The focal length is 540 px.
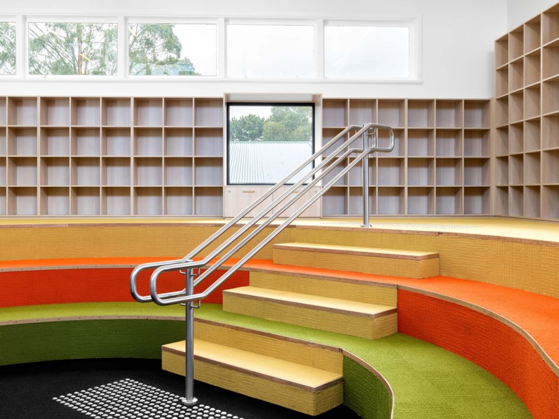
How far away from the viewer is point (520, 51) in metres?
6.67

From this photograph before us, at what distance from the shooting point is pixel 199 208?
7.20 metres

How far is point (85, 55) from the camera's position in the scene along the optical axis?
722 cm

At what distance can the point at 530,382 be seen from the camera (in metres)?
2.03

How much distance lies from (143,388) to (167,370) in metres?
0.28

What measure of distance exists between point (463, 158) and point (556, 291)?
4.51 meters

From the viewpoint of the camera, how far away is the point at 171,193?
7164 millimetres

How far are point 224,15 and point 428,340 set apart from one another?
561cm

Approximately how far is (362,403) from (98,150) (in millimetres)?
5529

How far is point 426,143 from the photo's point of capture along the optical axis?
7.31m

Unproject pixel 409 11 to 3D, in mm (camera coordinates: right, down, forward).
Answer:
(1782, -2714, 7353)

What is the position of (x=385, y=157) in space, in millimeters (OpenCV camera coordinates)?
(1405, -692, 7151)

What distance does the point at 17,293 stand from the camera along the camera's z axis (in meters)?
4.19

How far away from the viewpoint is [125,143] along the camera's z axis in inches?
282

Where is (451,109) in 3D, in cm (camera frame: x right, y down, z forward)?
(234, -136, 734)

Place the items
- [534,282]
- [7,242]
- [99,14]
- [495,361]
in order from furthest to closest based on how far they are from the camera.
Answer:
1. [99,14]
2. [7,242]
3. [534,282]
4. [495,361]

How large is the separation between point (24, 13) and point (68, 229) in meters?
3.99

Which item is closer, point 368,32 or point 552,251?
point 552,251

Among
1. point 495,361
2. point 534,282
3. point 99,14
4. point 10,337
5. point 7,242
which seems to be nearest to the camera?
point 495,361

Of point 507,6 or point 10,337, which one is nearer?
point 10,337

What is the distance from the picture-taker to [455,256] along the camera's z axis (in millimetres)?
3546

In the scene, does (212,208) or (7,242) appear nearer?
(7,242)

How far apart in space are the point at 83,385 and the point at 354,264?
1897mm
